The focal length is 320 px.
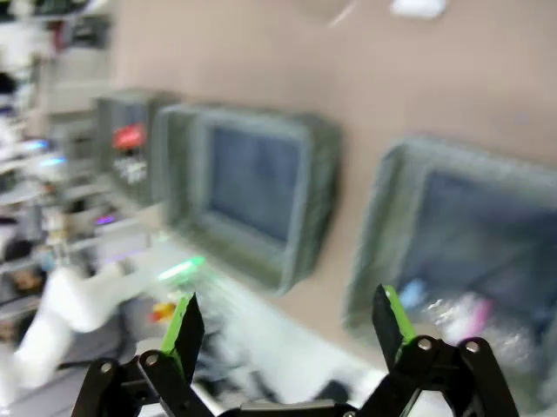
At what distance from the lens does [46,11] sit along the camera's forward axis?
317.9cm

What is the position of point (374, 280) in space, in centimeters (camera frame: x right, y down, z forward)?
(12.2, 8.0, 38.0)

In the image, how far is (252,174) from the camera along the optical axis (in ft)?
1.59

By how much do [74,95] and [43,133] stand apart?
132.4 cm

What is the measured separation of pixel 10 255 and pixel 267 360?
511.1 centimetres

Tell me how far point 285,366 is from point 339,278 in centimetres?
44.8

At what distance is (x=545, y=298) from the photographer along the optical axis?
25.0 centimetres

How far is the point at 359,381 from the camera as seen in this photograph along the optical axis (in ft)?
2.04

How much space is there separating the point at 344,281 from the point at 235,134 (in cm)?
27.7

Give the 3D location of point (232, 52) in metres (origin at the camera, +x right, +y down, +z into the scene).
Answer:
(-0.071, -0.262, 0.462)

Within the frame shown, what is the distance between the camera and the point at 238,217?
52.6 centimetres

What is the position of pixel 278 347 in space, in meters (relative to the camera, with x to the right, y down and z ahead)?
(0.004, 0.329, 0.753)

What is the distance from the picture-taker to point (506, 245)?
0.28 meters

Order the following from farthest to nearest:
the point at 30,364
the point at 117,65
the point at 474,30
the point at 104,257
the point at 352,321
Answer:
the point at 104,257
the point at 117,65
the point at 30,364
the point at 352,321
the point at 474,30

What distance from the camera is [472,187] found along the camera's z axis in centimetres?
28.8

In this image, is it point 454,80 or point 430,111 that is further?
point 430,111

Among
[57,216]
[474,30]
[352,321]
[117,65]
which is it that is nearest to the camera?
[474,30]

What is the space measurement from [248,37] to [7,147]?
81.81 inches

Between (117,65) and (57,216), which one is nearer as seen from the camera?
(117,65)

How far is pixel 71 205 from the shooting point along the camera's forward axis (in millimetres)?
1921

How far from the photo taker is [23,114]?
65.87 inches

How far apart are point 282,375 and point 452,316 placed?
0.60m

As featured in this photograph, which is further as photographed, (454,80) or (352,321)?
(352,321)
